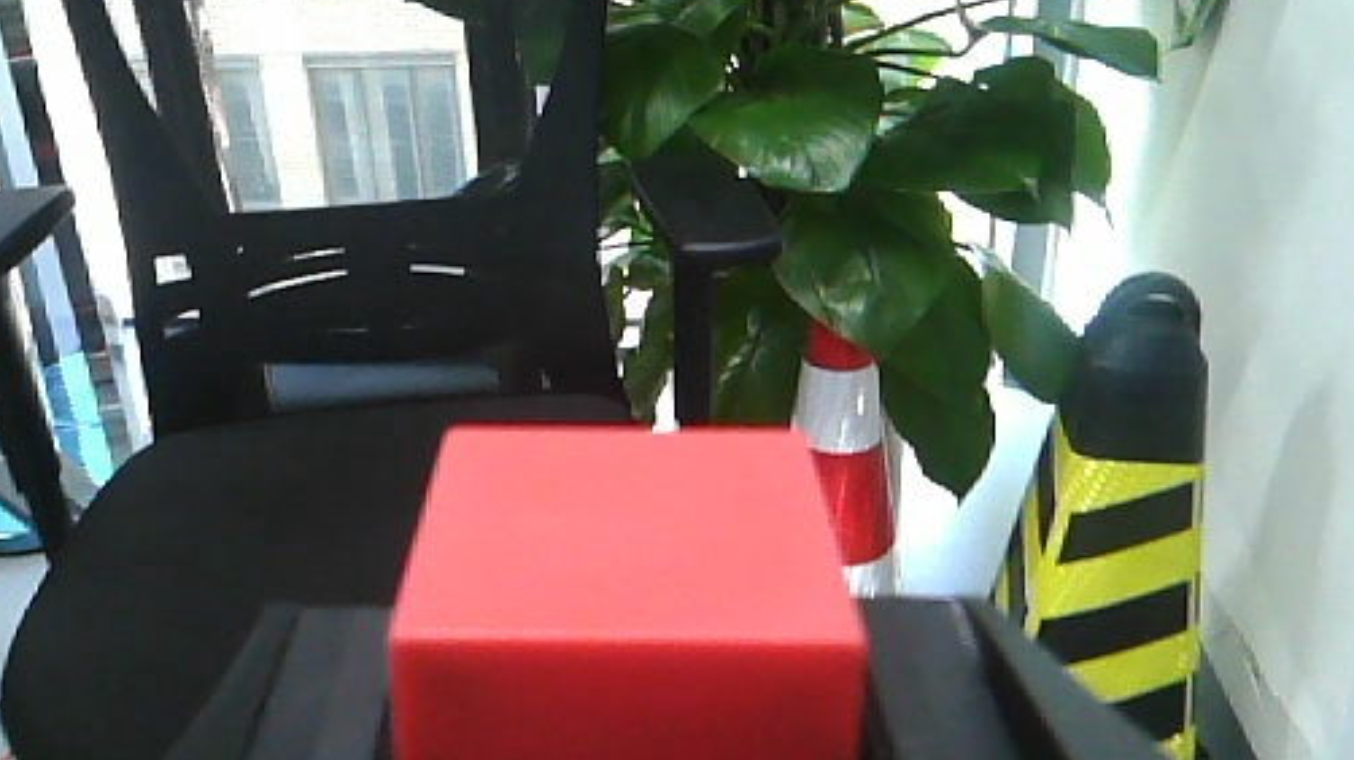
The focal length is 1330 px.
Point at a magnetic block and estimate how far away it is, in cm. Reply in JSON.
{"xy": [629, 648], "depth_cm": 8.6}
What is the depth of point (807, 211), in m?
1.294
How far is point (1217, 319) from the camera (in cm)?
136.0
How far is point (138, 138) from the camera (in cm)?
121.3
